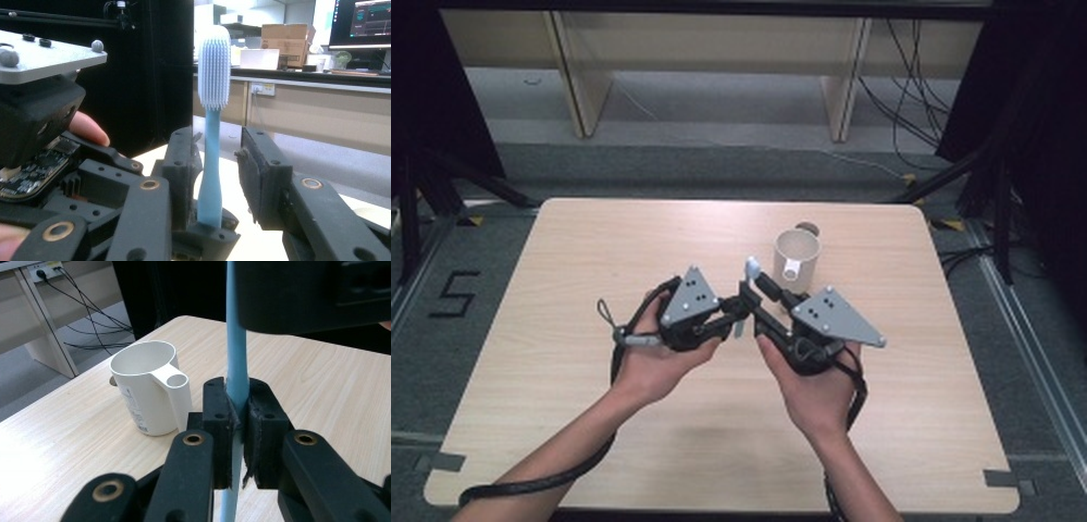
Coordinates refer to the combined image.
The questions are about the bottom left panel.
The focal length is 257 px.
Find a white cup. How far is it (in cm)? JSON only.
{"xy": [146, 388], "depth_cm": 26.6}
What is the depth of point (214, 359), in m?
0.45
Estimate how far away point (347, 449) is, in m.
0.28
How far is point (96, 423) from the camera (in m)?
0.35
